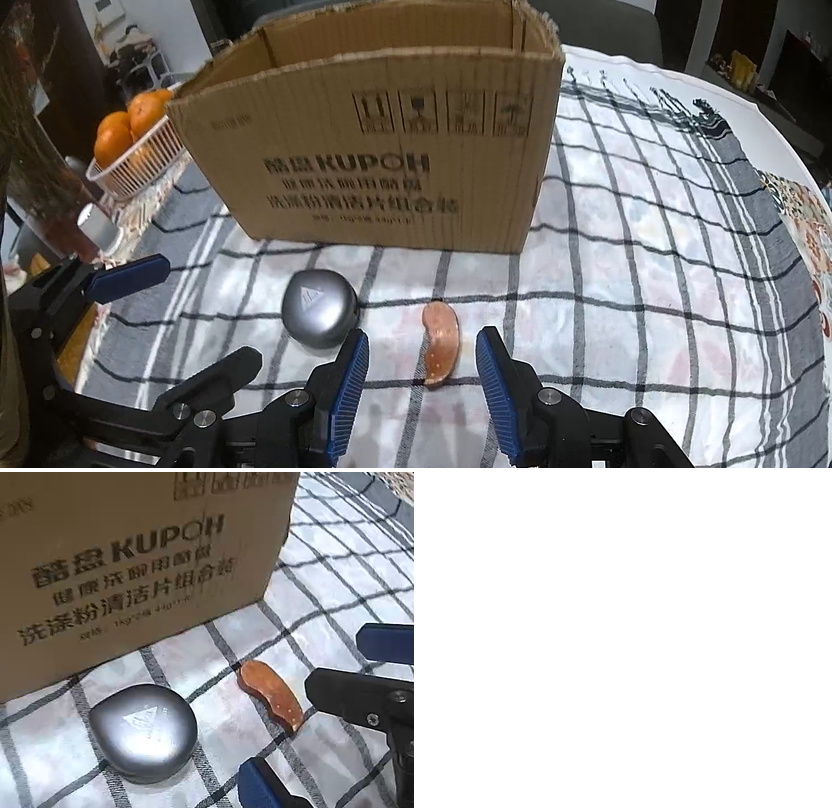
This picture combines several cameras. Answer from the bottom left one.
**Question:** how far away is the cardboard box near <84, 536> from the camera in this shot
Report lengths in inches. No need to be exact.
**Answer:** About 5 inches.

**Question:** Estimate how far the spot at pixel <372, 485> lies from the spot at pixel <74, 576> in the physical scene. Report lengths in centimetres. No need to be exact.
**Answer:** About 51 centimetres.

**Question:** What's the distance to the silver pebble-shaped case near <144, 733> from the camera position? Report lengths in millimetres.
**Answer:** About 168 millimetres.

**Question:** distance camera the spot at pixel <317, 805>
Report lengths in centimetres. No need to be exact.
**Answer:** About 18 centimetres.

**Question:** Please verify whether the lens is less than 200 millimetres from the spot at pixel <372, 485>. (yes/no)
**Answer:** No.

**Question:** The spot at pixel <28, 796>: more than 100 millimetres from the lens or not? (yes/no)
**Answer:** Yes.

